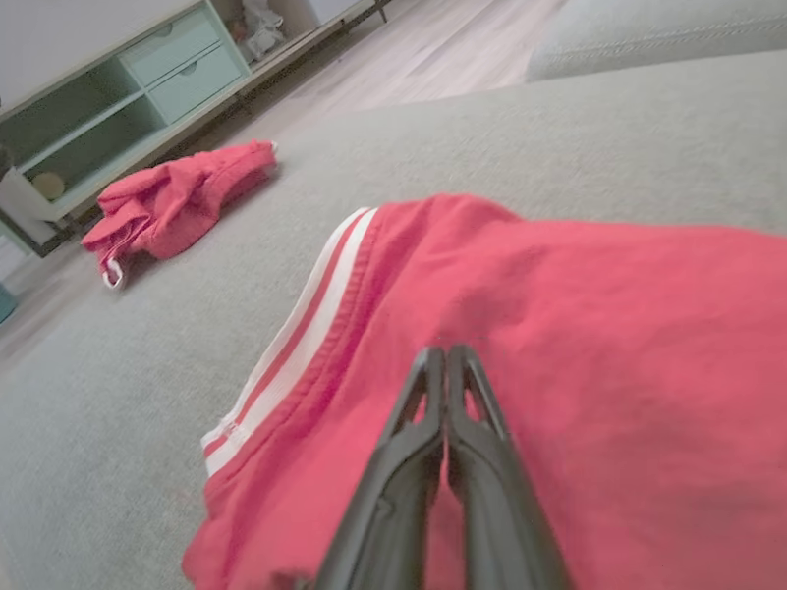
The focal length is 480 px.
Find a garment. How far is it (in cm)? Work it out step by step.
Location: (162, 203)
Edges: (89, 249), (272, 150)
Size in the image = √((272 − 89)² + (249 − 150)²) = 208 px
True size ≈ 18.2 cm
Distance = focal length × true size / size in the image = 480 × 18.2 / 208 = 42.0 cm
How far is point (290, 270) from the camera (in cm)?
29.4
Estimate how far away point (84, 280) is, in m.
1.562
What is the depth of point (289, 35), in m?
2.473
